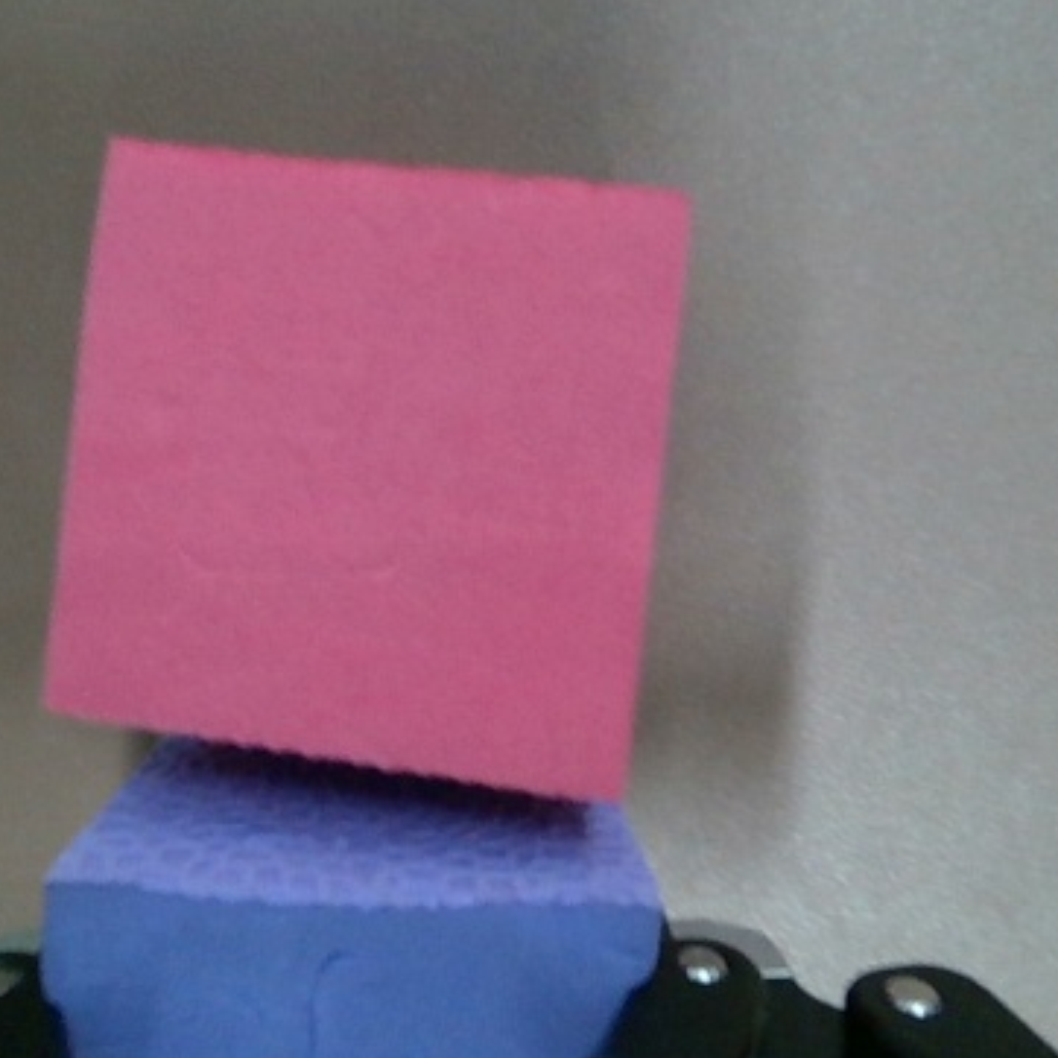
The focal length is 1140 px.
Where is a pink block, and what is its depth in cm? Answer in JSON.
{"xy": [372, 422], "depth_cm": 10.7}
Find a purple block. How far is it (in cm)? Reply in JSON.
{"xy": [302, 948], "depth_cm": 10.2}
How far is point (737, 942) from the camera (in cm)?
16.1
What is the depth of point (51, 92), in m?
0.176
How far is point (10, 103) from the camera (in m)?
0.176
